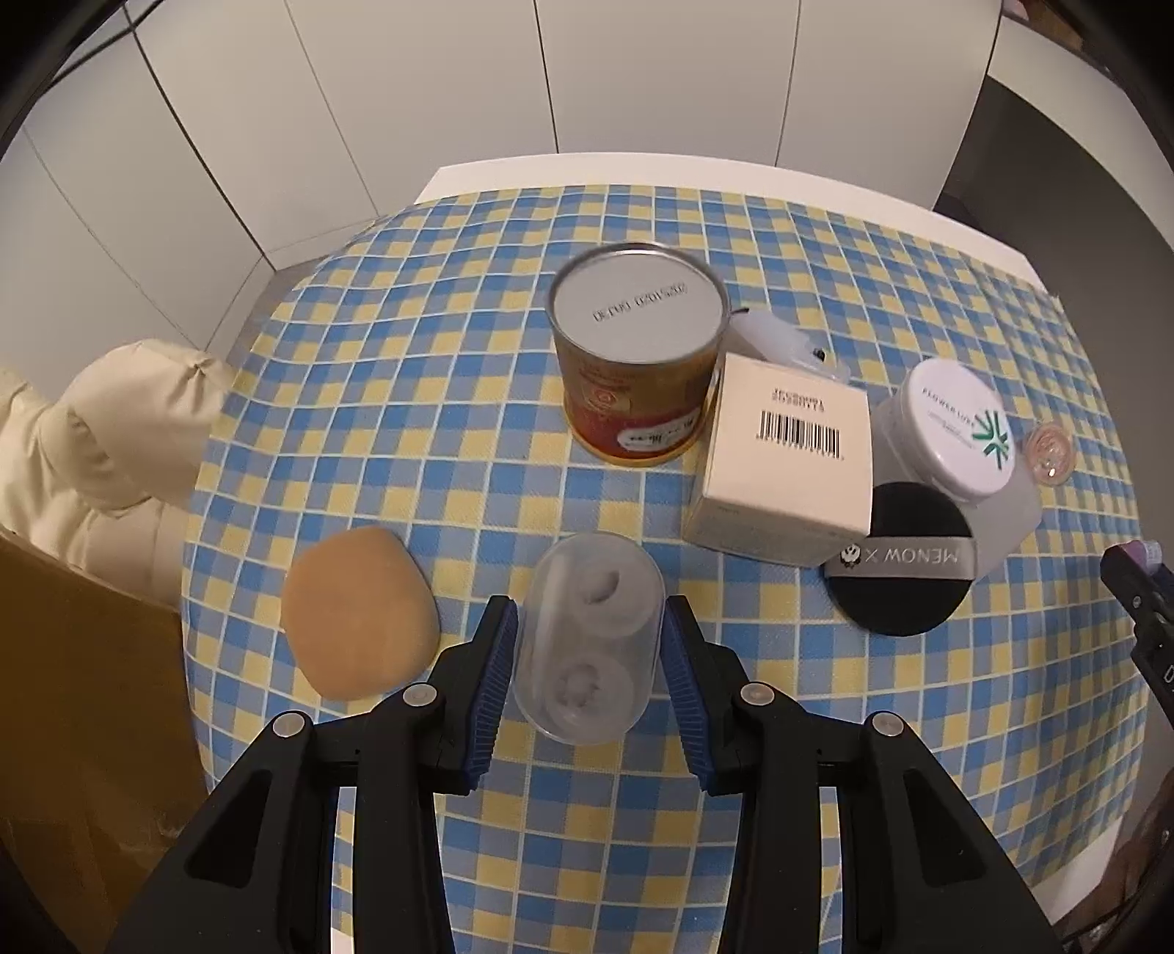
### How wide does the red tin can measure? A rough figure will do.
Approximately 49 mm

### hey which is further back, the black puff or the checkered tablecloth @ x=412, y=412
The checkered tablecloth

